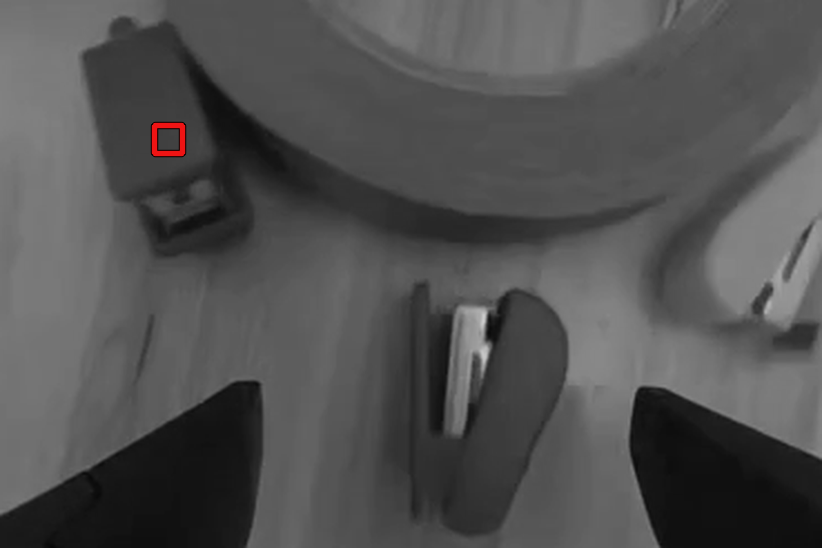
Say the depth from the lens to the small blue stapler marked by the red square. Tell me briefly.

Depth: 4.2 inches.

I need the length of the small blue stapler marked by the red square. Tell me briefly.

Maybe 1.5 inches.

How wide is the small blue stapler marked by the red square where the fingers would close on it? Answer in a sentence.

It's about 0.7 inches across.

